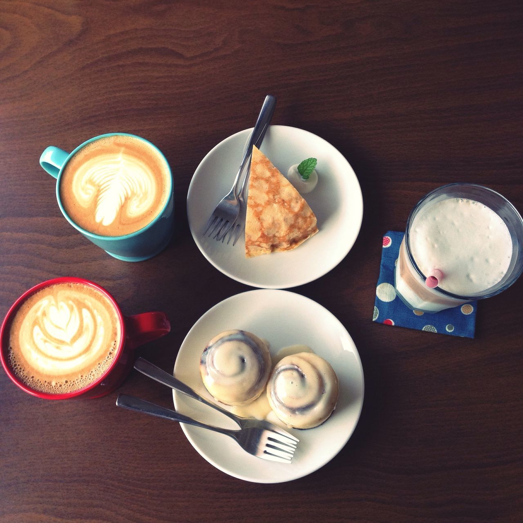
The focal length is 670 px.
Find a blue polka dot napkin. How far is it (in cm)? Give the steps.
Pixel: (405, 314)
Edges: (379, 272), (472, 337)
Apparent size = √((472 − 379)² + (337 − 272)²) = 113 px
Physical size ≈ 10.0 cm
Depth = focal length × physical size / apparent size = 670 × 10.0 / 113 = 59.3 cm
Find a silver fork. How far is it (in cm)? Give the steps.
Pixel: (242, 436)
Edges: (116, 398), (293, 453)
Apparent size = √((293 − 116)² + (453 − 398)²) = 185 px
Physical size ≈ 15.2 cm
Depth = focal length × physical size / apparent size = 670 × 15.2 / 185 = 55.0 cm
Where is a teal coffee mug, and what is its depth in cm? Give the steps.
Pixel: (116, 193)
Edges: (50, 146), (167, 244)
Apparent size = √((167 − 50)² + (244 − 146)²) = 153 px
Physical size ≈ 12.8 cm
Depth = focal length × physical size / apparent size = 670 × 12.8 / 153 = 56.1 cm
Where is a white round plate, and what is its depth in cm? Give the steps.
Pixel: (279, 334)
Edges: (263, 482), (281, 291)
Apparent size = √((281 − 263)² + (482 − 291)²) = 192 px
Physical size ≈ 16.3 cm
Depth = focal length × physical size / apparent size = 670 × 16.3 / 192 = 56.9 cm
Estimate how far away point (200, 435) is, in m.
0.548
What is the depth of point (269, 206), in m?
0.601
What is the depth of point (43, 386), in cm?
52.5
